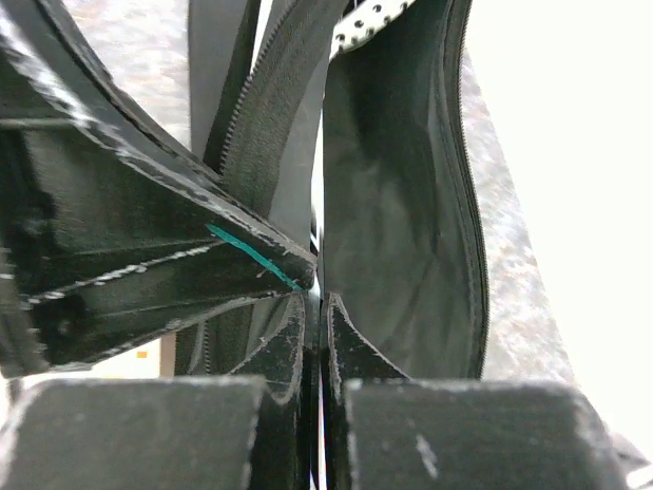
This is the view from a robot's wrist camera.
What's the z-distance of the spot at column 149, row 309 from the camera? approx. 11.5 centimetres
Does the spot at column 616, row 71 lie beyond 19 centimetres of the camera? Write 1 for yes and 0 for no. 1
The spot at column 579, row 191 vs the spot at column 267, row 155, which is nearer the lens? the spot at column 267, row 155
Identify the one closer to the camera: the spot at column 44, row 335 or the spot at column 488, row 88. the spot at column 44, row 335
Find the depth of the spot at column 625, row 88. approx. 39.0 centimetres
